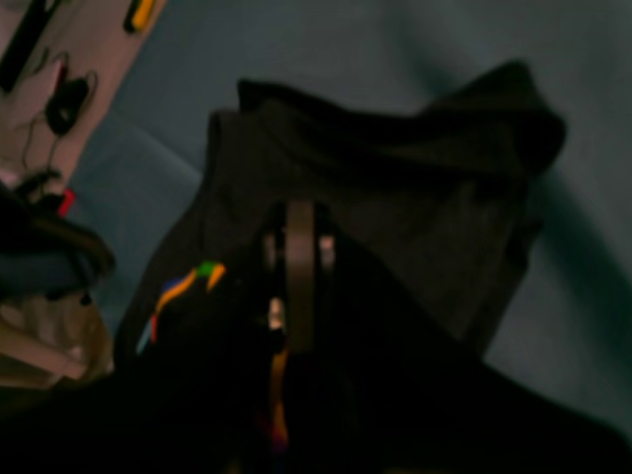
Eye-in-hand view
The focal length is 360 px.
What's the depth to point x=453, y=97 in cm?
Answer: Depth: 19.0 cm.
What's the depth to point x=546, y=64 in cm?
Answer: Depth: 17.0 cm.
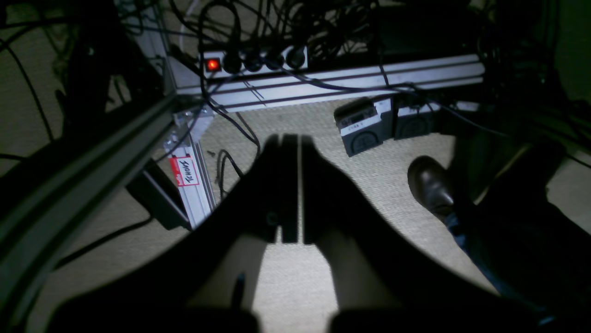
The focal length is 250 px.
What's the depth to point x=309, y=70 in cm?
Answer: Depth: 46.6 cm.
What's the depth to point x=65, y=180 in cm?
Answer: Depth: 21.5 cm.
